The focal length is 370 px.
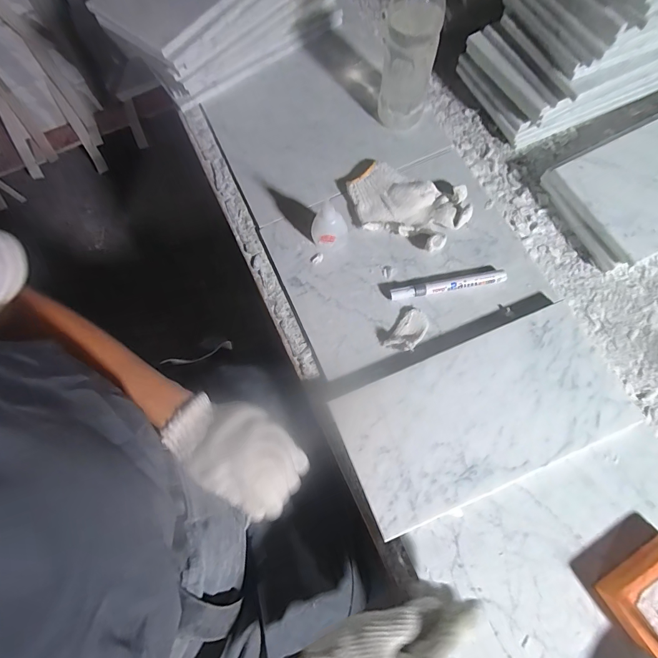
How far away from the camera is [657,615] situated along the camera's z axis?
0.33m

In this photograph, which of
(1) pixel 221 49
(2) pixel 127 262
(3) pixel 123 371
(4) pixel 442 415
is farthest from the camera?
(2) pixel 127 262

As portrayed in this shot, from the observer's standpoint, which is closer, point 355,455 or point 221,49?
point 355,455

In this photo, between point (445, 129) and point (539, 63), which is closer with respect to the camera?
point (539, 63)

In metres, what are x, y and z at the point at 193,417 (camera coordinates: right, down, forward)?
(-0.137, 0.090, 0.371)

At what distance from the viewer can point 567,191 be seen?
18.17 inches

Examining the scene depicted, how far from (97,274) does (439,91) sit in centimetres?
143.3

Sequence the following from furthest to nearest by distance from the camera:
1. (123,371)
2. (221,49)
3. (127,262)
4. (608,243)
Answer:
1. (127,262)
2. (221,49)
3. (608,243)
4. (123,371)

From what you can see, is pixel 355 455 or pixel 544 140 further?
pixel 544 140

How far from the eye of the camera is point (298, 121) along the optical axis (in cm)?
55.6

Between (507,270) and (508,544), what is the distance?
0.32m

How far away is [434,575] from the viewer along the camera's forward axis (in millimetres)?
371

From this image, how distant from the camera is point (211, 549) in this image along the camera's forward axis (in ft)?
1.15

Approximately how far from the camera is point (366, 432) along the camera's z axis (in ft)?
1.31

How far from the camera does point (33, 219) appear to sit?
139.8cm

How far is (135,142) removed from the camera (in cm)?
139.9

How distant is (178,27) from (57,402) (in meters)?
0.49

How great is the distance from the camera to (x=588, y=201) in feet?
1.48

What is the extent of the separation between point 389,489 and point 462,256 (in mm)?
300

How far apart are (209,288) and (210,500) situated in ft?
4.42

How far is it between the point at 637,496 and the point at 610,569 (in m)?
0.08

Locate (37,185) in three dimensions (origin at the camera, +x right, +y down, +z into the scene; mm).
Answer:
(-1107, -546, 1386)

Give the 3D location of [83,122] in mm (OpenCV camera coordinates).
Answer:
(-891, -749, 1326)
